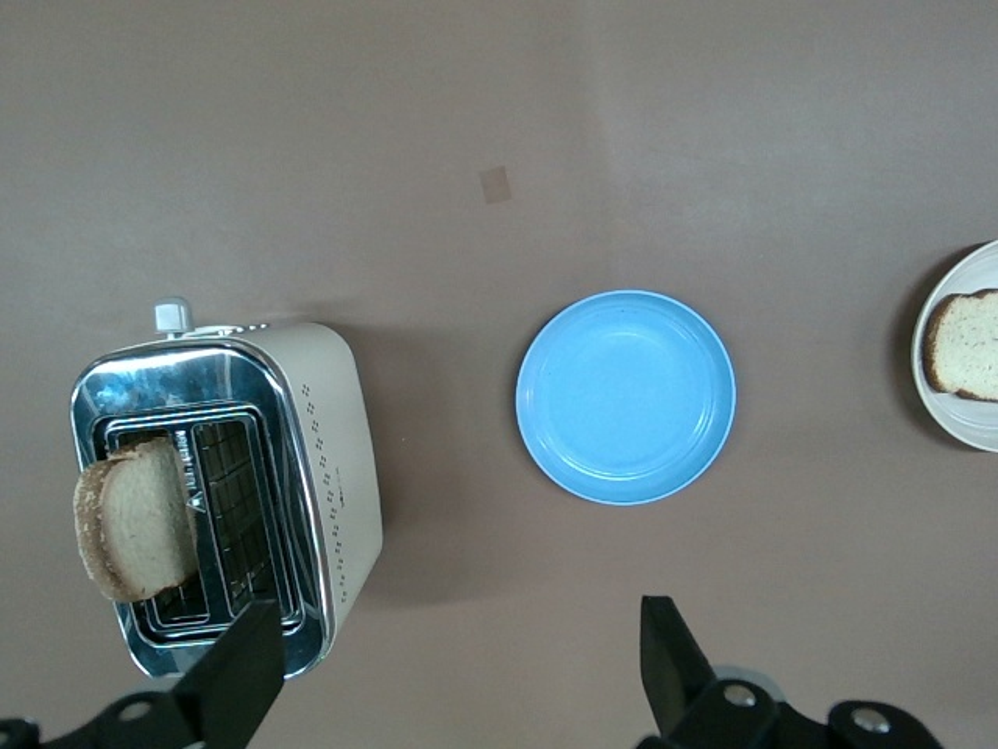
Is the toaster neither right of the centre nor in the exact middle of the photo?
yes
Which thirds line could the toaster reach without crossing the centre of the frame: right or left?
left
